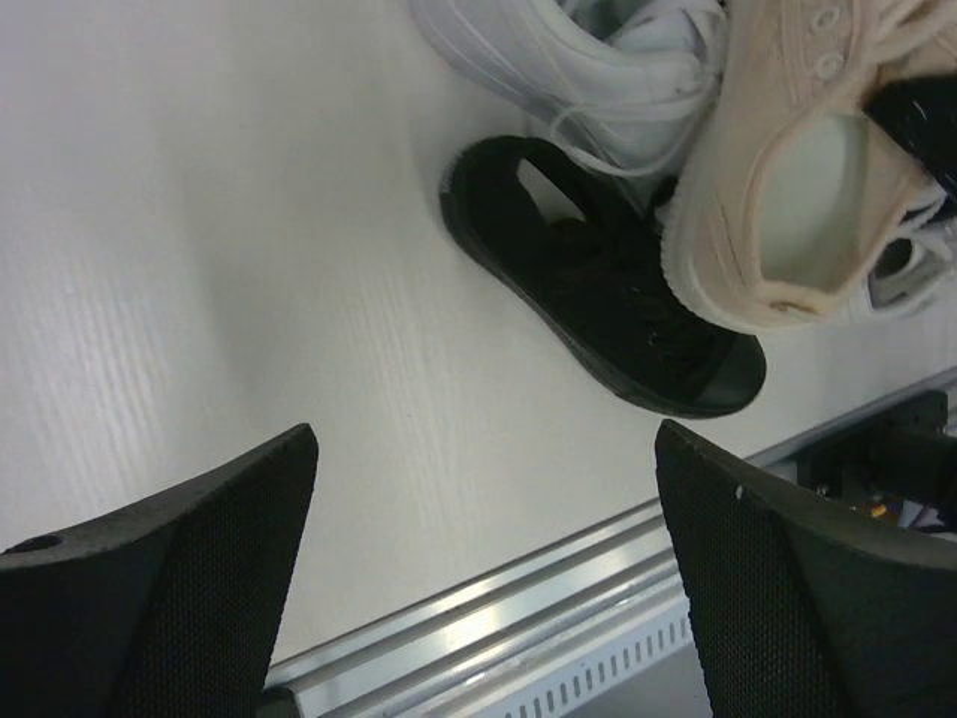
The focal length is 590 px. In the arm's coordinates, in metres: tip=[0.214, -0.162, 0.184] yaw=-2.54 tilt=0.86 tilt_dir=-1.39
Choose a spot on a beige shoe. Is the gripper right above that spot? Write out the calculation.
Beige shoe: at (796, 190)
Going straight down, the gripper lands at: (341, 364)
Offset right in the image ≈ 0.155 m
Offset up in the image ≈ 0.077 m
Image right, in the arm's axes = (cos(yaw), sin(yaw)) = (cos(-2.54), sin(-2.54)) = (-0.824, -0.566)
Image up, in the arm's axes = (-sin(yaw), cos(yaw)) = (0.566, -0.824)
Move = offset right · image right + offset up · image up = 0.155 · (-0.824, -0.566) + 0.077 · (0.566, -0.824) = (-0.084, -0.151) m
New position = tip + move = (0.214, -0.162) + (-0.084, -0.151) = (0.130, -0.313) m
Length of the move = √((-0.084)² + (-0.151)²) = 0.173 m
Lined up (within 0.02 m)? 0.173 ≥ 0.02, so no
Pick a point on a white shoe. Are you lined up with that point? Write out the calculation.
White shoe: at (616, 74)
Going straight down, the gripper lands at: (341, 364)
Offset right in the image ≈ 0.100 m
Offset up in the image ≈ 0.128 m
Image right, in the arm's axes = (cos(yaw), sin(yaw)) = (cos(-2.54), sin(-2.54)) = (-0.824, -0.566)
Image up, in the arm's axes = (-sin(yaw), cos(yaw)) = (0.566, -0.824)
Move = offset right · image right + offset up · image up = 0.100 · (-0.824, -0.566) + 0.128 · (0.566, -0.824) = (-0.010, -0.162) m
New position = tip + move = (0.214, -0.162) + (-0.010, -0.162) = (0.204, -0.324) m
Length of the move = √((-0.010)² + (-0.162)²) = 0.162 m
Lined up (within 0.02 m)? 0.162 ≥ 0.02, so no
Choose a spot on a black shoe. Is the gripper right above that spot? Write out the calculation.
Black shoe: at (589, 277)
Going straight down, the gripper lands at: (341, 364)
Offset right in the image ≈ 0.113 m
Offset up in the image ≈ 0.044 m
Image right, in the arm's axes = (cos(yaw), sin(yaw)) = (cos(-2.54), sin(-2.54)) = (-0.824, -0.566)
Image up, in the arm's axes = (-sin(yaw), cos(yaw)) = (0.566, -0.824)
Move = offset right · image right + offset up · image up = 0.113 · (-0.824, -0.566) + 0.044 · (0.566, -0.824) = (-0.068, -0.100) m
New position = tip + move = (0.214, -0.162) + (-0.068, -0.100) = (0.146, -0.262) m
Length of the move = √((-0.068)² + (-0.100)²) = 0.121 m
Lined up (within 0.02 m)? 0.121 ≥ 0.02, so no
